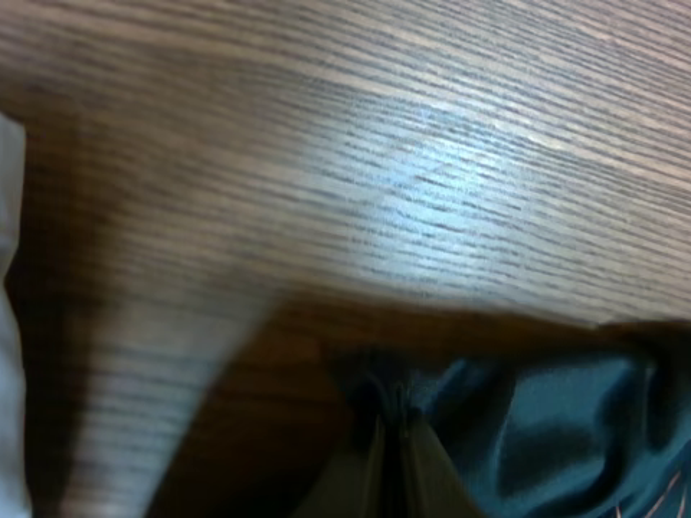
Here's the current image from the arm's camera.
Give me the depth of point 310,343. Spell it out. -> Seventeen centimetres
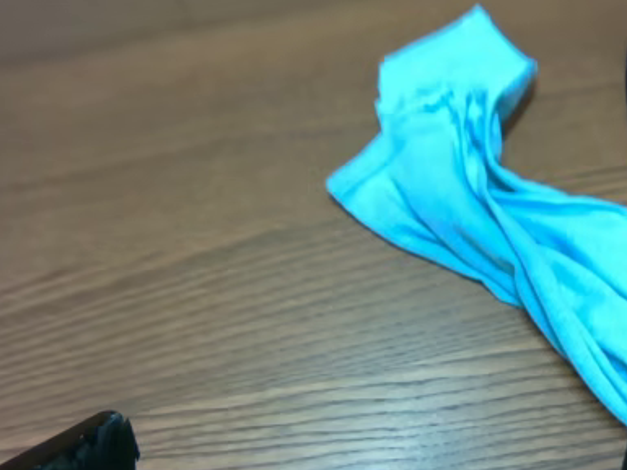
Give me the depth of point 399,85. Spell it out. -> Forty-three centimetres
